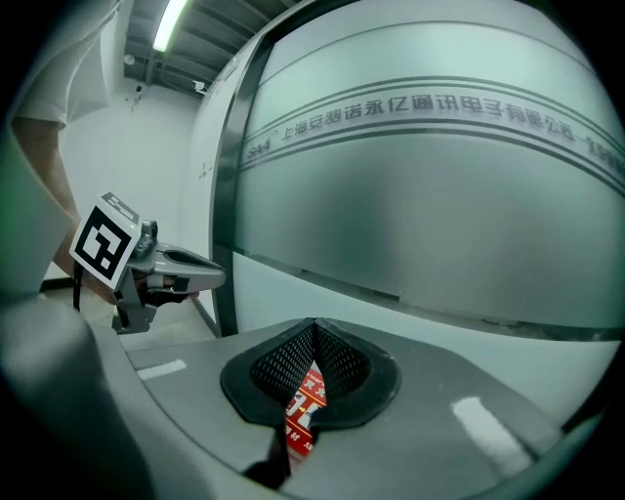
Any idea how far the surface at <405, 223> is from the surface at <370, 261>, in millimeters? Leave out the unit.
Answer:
124
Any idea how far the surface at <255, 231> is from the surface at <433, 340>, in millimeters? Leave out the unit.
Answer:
727
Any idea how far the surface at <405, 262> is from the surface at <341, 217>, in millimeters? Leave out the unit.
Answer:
199
